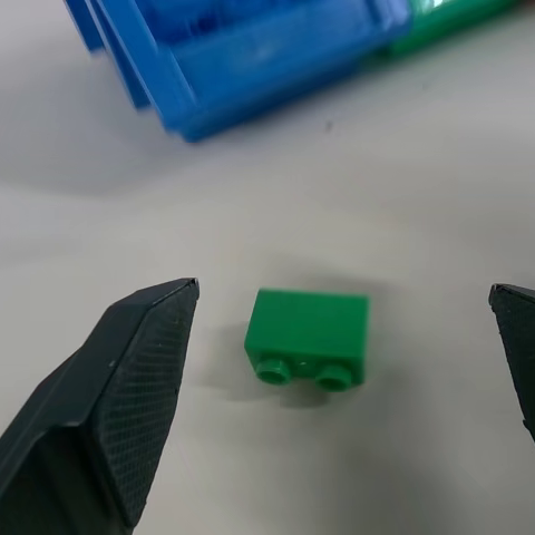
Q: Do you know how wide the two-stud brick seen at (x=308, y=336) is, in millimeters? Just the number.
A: 30
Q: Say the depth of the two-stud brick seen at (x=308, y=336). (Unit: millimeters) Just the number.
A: 109
